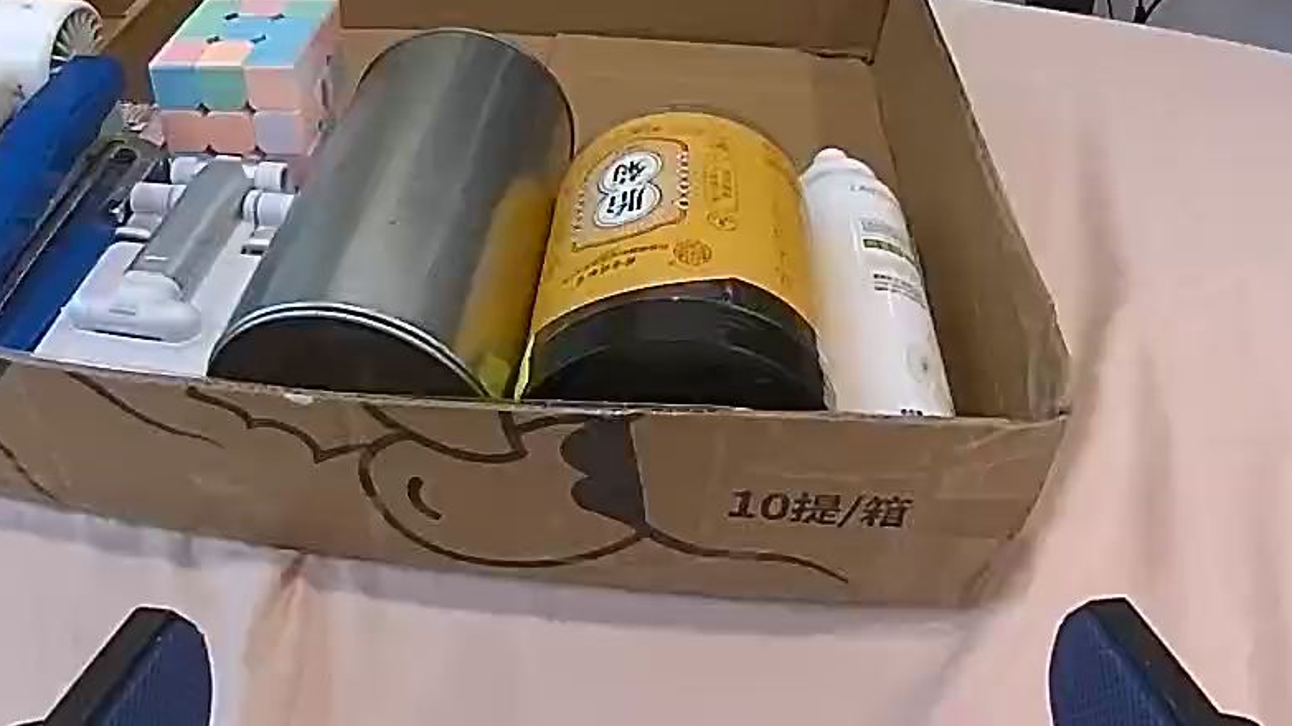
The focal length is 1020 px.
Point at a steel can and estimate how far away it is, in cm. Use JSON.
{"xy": [411, 218], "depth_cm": 30.3}
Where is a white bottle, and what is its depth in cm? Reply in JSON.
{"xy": [873, 284], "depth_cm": 32.0}
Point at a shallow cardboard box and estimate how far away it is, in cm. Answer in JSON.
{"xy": [461, 474], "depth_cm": 26.4}
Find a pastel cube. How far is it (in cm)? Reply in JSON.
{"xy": [249, 70], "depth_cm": 37.2}
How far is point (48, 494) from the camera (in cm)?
29.3
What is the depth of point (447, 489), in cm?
26.9
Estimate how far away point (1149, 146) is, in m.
0.535
